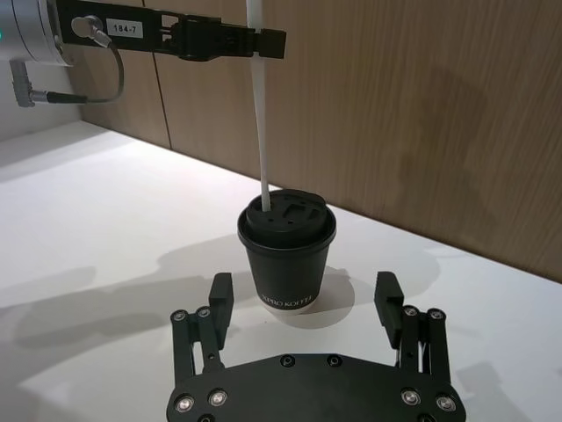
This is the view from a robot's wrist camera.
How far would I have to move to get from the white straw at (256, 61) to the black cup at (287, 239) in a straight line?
Approximately 13.7 cm.

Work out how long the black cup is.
Approximately 11.4 cm.

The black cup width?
Approximately 7.9 cm.

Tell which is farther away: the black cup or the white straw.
The black cup.

